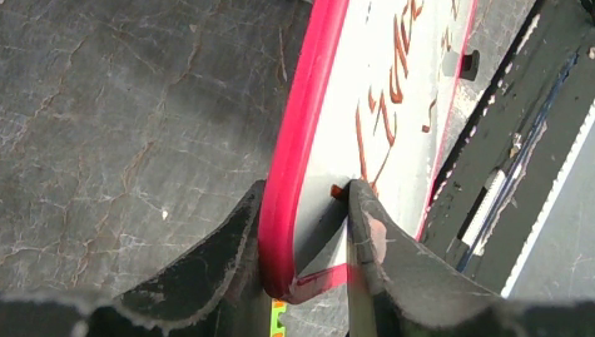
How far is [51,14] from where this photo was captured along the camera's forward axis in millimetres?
267

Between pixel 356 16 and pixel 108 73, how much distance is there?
8.16 inches

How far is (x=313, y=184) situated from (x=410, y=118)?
4.12 inches

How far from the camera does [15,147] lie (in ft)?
0.88

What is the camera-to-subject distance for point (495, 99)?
436 millimetres

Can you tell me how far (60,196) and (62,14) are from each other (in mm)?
92

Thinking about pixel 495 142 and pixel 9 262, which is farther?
pixel 495 142

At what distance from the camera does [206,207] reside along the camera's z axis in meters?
0.32

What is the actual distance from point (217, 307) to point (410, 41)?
4.91 inches

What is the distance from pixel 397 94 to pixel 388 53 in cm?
2.8

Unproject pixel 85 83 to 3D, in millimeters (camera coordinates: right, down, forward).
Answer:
(-109, -44, 279)

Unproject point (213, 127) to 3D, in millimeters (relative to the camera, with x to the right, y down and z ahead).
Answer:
(-49, -25, 317)

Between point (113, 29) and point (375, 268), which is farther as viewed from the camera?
point (113, 29)

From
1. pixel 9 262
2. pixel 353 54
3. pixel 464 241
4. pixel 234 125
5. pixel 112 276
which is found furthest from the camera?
pixel 464 241

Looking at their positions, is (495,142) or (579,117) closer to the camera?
(495,142)

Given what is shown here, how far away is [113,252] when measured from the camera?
29.8 centimetres

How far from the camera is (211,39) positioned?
0.31 m

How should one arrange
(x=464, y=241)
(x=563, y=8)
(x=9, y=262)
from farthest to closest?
1. (x=563, y=8)
2. (x=464, y=241)
3. (x=9, y=262)

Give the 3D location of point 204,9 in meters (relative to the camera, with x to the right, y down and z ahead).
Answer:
(-0.053, -0.091, 0.306)

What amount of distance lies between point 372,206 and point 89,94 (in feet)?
0.68

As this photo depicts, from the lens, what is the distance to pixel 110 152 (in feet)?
0.95

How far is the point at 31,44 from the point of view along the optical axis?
265 millimetres

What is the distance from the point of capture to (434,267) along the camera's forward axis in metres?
0.09
